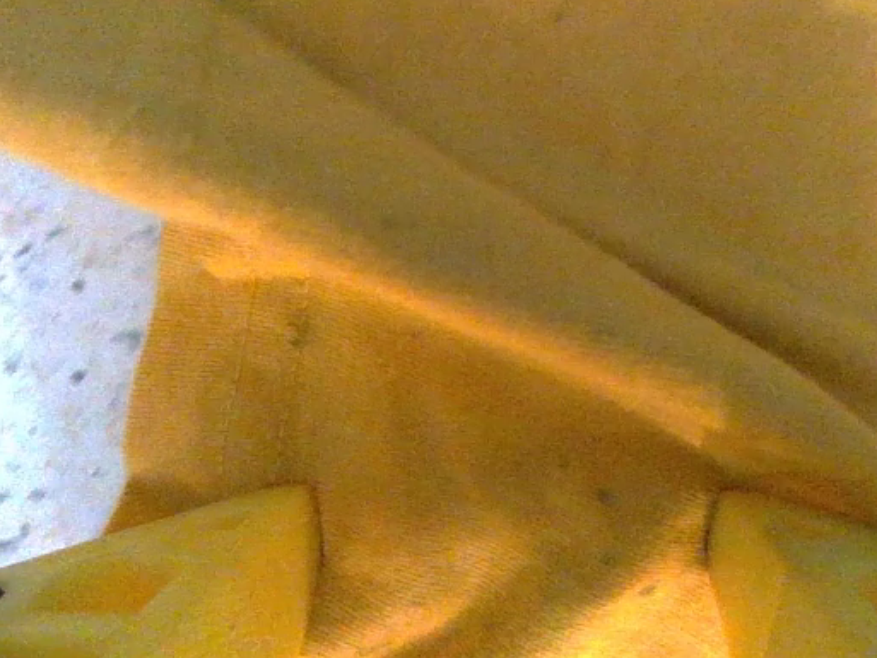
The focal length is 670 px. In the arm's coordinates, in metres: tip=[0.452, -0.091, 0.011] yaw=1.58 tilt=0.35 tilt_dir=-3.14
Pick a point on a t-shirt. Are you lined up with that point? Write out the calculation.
T-shirt: pixel (554, 127)
Going straight down, the gripper lands at: (511, 525)
Gap right in the picture ~ 0.006 m
Gap up in the picture ~ 0.055 m
Picture right, in the arm's axes = (cos(yaw), sin(yaw)) = (cos(1.58), sin(1.58)) = (-0.009, 1.000)
Picture up, in the arm's axes = (-sin(yaw), cos(yaw)) = (-1.000, -0.009)
Move = gap right * picture right + gap up * picture up = 0.006 * (-0.009, 1.000) + 0.055 * (-1.000, -0.009) = (-0.055, 0.006) m
New position = tip + move = (0.452, -0.091) + (-0.055, 0.006) = (0.397, -0.085) m
Length of the move = sqrt((-0.055)**2 + 0.006**2) = 0.055 m
Lined up (within 0.02 m)? 0.055 >= 0.02, so no
